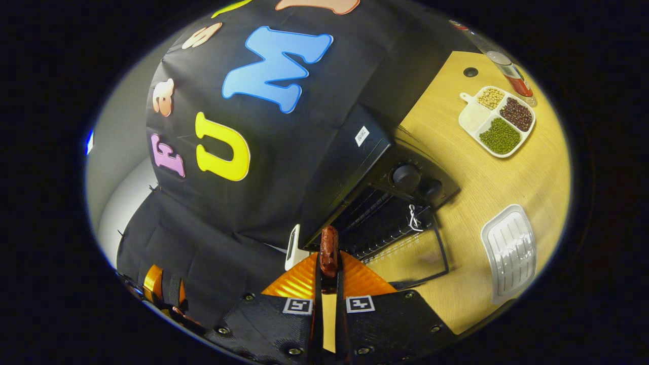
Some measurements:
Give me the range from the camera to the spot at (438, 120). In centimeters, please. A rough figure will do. 30
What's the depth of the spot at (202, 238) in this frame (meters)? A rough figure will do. 0.79
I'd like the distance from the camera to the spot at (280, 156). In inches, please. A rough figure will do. 22
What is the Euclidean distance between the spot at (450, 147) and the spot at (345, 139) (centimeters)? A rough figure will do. 23
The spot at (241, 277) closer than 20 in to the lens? No.
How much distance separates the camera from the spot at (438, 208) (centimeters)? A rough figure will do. 26
